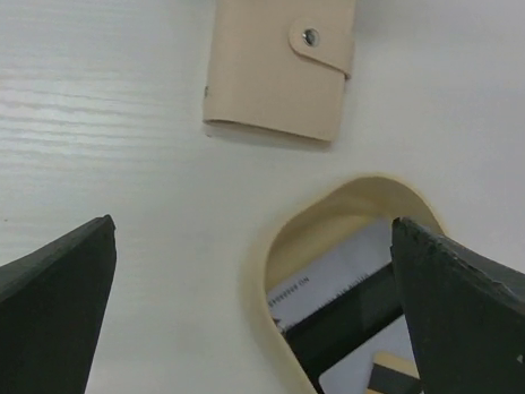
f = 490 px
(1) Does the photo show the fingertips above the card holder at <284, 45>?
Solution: No.
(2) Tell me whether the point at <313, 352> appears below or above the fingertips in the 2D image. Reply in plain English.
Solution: In the 2D image, the point at <313, 352> is below the fingertips.
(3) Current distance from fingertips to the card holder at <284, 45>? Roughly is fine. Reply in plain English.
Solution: The distance separating the card holder at <284, 45> from the fingertips is 14 centimetres.
